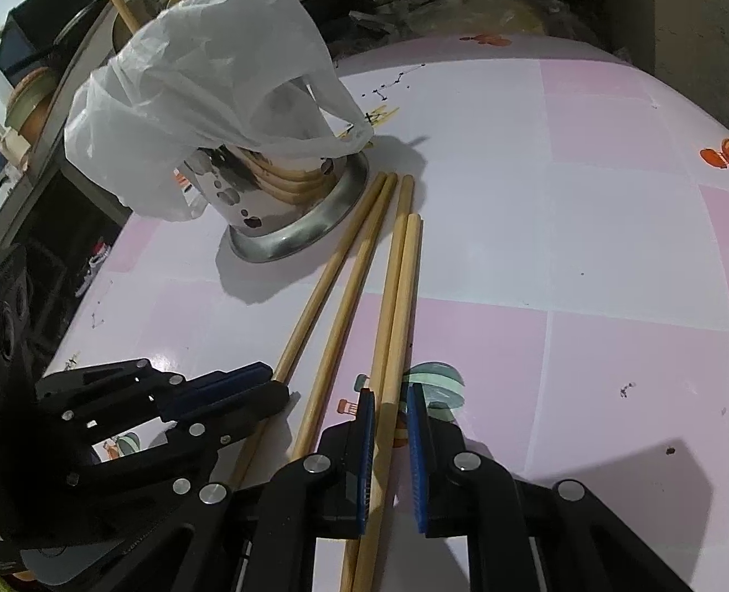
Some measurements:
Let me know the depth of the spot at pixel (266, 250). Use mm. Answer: About 219 millimetres.
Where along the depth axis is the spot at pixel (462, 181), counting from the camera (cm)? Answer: 19.3 centimetres, roughly.
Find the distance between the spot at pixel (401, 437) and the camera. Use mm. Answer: 132 millimetres or so.
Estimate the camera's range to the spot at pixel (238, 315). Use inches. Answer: It's about 8.2 inches away.
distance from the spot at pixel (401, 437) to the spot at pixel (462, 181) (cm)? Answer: Looks like 14.9 centimetres.
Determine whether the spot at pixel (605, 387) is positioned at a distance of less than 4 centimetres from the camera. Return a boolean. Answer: False
